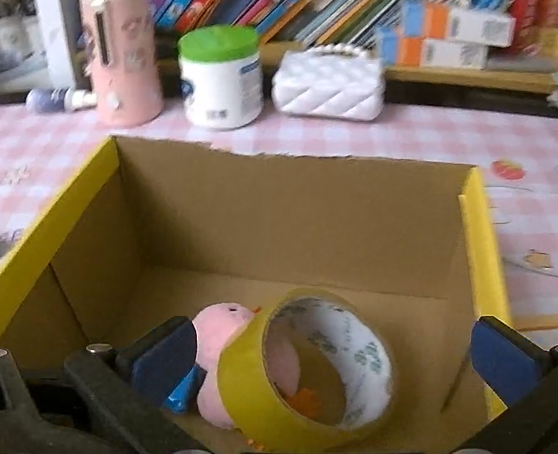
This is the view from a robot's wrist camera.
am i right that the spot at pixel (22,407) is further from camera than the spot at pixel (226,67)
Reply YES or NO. NO.
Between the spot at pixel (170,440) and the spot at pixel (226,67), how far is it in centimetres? 49 centimetres.
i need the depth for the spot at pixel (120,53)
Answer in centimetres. 51 centimetres.
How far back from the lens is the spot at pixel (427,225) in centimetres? 30 centimetres.
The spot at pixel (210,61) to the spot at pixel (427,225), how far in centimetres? 32 centimetres.
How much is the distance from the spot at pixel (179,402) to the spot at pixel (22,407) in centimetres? 22 centimetres.
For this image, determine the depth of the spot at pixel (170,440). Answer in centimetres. 7 centimetres.
